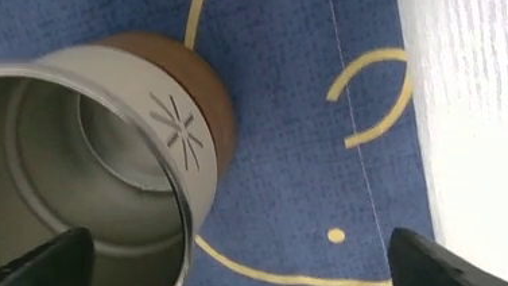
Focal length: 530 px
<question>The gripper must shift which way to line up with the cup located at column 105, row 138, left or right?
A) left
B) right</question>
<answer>A</answer>
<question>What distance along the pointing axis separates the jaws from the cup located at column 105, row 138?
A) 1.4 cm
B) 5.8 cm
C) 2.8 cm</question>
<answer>B</answer>
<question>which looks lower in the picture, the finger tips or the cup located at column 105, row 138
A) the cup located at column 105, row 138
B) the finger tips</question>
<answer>B</answer>
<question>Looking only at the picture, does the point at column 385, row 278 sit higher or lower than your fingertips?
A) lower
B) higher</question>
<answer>A</answer>
